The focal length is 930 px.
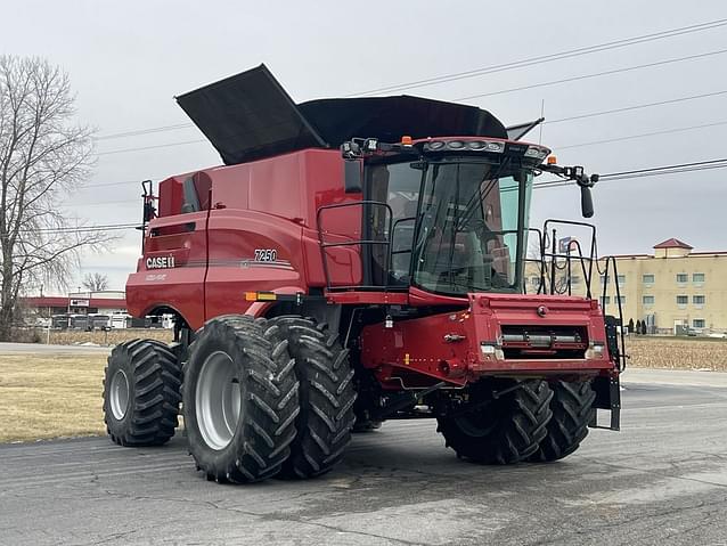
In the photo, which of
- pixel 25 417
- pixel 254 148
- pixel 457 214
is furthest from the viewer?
pixel 25 417

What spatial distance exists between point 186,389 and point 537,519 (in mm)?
3855

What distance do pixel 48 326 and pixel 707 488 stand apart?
5113 centimetres

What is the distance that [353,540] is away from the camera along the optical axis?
20.4 feet

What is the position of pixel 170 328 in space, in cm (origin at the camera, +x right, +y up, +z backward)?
(-257, -74, -1239)

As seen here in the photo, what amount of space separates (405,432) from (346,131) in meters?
5.02

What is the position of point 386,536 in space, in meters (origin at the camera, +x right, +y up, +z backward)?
(0.16, -1.80, -6.39)

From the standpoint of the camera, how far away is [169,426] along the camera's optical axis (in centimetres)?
1100

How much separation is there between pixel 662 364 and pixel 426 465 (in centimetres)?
3191

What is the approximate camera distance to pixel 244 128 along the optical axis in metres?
10.6

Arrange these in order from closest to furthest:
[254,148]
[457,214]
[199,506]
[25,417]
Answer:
[199,506] → [457,214] → [254,148] → [25,417]

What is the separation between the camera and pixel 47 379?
21.8 m

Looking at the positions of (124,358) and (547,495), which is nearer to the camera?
(547,495)

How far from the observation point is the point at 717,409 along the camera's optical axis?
18127mm

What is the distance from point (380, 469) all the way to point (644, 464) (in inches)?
116

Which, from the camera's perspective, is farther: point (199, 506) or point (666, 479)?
point (666, 479)

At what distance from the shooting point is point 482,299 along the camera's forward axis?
823cm

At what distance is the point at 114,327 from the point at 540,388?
72049 mm

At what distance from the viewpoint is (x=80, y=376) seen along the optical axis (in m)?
23.1

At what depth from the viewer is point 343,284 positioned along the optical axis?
9.43 meters

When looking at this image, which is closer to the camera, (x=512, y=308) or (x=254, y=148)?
(x=512, y=308)

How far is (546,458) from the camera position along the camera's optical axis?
33.2ft

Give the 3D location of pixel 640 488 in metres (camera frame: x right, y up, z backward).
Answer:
(2.54, -1.97, -8.55)
